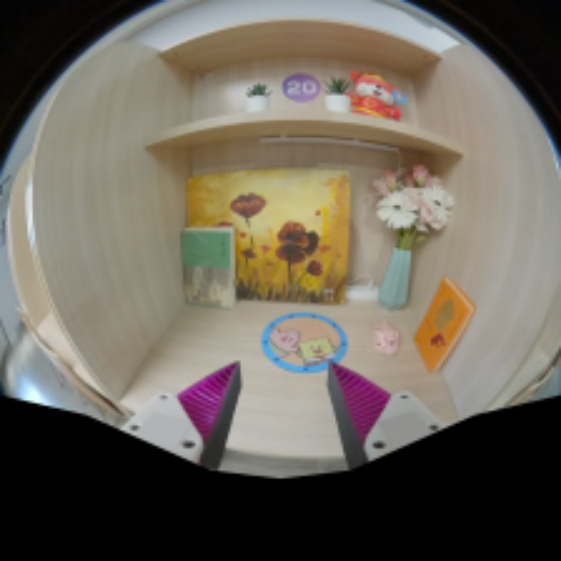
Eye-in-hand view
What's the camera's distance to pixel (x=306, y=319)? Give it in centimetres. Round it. 61 centimeters
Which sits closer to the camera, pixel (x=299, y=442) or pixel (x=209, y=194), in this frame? pixel (x=299, y=442)
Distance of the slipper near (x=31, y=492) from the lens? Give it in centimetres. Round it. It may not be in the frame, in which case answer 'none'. none
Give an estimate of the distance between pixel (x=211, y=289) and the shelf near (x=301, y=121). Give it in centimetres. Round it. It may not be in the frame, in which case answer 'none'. 52 centimeters
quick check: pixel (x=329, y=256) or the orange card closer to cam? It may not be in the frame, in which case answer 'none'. the orange card
